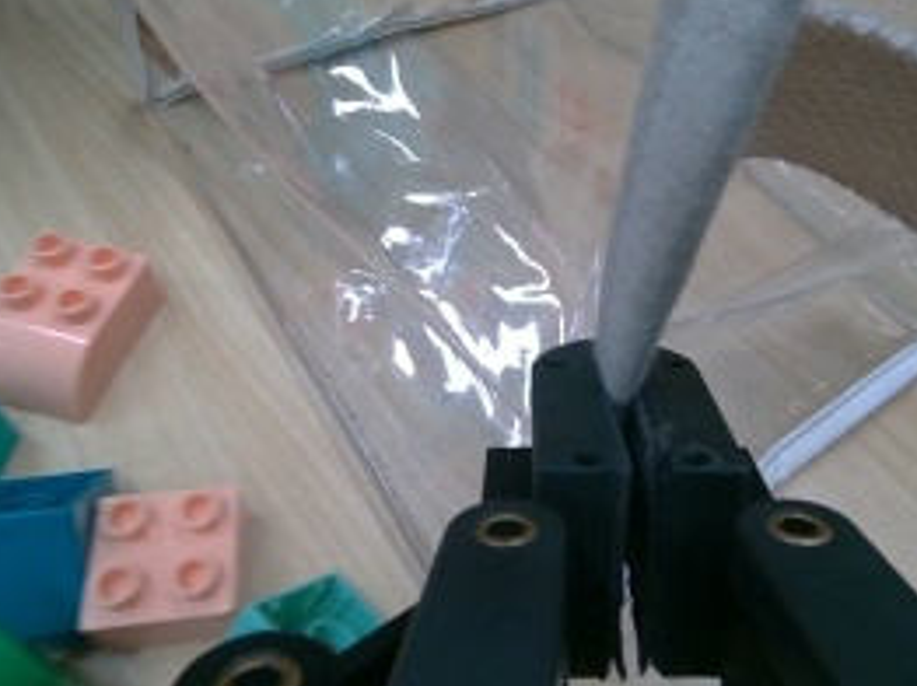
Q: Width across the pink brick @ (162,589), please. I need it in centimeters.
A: 3.1 cm
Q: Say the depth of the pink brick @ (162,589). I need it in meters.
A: 0.170 m
